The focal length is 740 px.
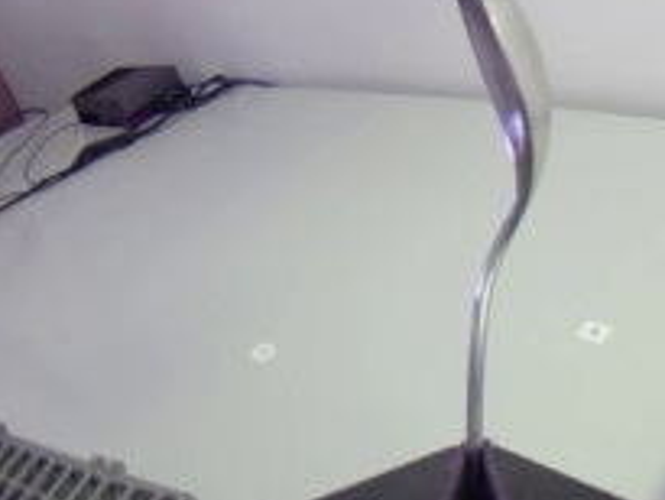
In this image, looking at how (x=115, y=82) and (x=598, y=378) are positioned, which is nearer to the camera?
(x=598, y=378)

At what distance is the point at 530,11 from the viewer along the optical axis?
652 millimetres

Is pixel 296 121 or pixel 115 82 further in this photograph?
pixel 115 82

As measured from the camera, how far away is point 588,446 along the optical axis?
1.159 ft

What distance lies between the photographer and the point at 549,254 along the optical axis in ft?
1.64

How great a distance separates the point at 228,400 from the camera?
49.7 centimetres

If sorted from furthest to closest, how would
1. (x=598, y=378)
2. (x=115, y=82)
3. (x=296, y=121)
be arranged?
1. (x=115, y=82)
2. (x=296, y=121)
3. (x=598, y=378)

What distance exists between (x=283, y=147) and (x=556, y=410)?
0.53m

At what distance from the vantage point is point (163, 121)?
109.8cm

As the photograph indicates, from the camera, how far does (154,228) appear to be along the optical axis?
2.572ft

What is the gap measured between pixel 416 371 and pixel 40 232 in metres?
0.66

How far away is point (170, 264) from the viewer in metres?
0.70

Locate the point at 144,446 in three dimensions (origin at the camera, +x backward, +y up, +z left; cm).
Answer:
(-48.9, -13.3, 13.4)

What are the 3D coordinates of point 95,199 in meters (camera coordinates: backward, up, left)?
(-0.938, 0.066, 0.314)

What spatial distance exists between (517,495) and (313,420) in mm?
384

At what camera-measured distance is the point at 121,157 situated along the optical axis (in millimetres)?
1039

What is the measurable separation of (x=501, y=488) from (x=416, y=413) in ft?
1.15

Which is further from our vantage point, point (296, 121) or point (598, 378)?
point (296, 121)

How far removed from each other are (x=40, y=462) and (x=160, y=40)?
1.03m

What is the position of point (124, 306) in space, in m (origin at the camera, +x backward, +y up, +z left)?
(-0.664, -0.051, 0.193)

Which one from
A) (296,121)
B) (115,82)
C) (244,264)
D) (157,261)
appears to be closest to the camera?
(244,264)

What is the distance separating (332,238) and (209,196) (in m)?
0.23

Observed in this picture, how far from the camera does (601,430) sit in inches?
14.15
